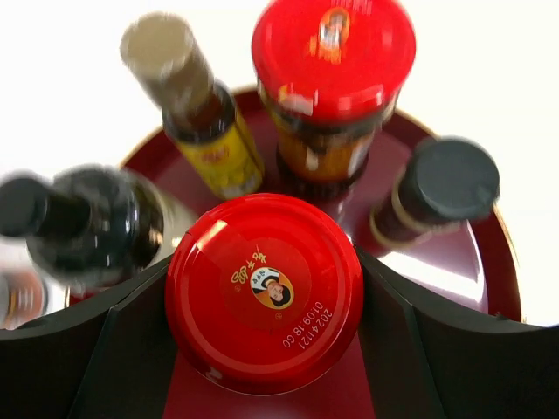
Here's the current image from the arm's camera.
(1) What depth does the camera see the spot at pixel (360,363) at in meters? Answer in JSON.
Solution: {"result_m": 0.233}
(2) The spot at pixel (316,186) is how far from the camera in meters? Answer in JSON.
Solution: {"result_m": 0.226}
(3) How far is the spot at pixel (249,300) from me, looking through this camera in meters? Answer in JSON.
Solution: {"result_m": 0.111}
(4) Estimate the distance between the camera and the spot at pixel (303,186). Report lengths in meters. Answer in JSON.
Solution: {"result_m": 0.234}
